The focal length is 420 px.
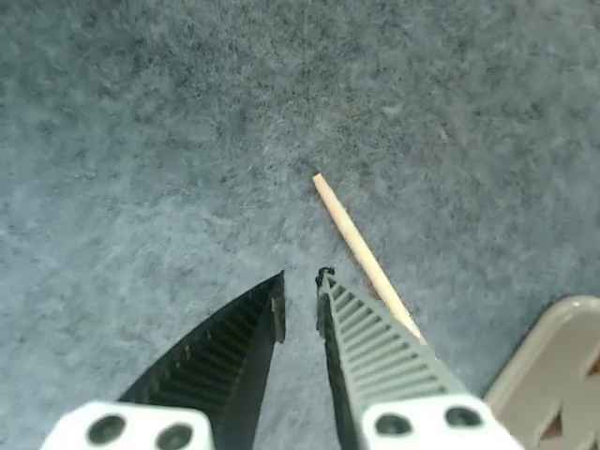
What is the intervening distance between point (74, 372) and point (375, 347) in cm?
11.6

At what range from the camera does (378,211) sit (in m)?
0.16

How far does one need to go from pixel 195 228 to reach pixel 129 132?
40mm

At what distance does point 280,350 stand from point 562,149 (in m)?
0.14

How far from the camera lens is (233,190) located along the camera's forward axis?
15.6 cm

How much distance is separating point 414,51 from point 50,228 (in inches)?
5.78

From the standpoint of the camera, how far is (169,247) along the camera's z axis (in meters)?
0.15

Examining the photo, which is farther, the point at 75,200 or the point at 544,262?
the point at 544,262

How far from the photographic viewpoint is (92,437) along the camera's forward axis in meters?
0.07

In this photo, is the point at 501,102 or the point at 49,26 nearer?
the point at 49,26

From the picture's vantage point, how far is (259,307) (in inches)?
4.74

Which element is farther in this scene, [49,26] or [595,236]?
[595,236]

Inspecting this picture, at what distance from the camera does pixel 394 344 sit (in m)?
0.10

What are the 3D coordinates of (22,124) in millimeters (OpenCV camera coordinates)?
(-95, -35, 146)

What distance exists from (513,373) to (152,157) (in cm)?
15.8

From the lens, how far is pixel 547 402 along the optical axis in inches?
5.81

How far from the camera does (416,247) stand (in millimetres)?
165

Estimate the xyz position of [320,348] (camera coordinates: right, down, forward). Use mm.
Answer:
(8, 47, 164)

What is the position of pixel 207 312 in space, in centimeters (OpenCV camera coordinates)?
(-3.4, 3.2, 15.8)

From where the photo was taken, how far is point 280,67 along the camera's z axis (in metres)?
0.15

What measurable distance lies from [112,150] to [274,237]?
65mm
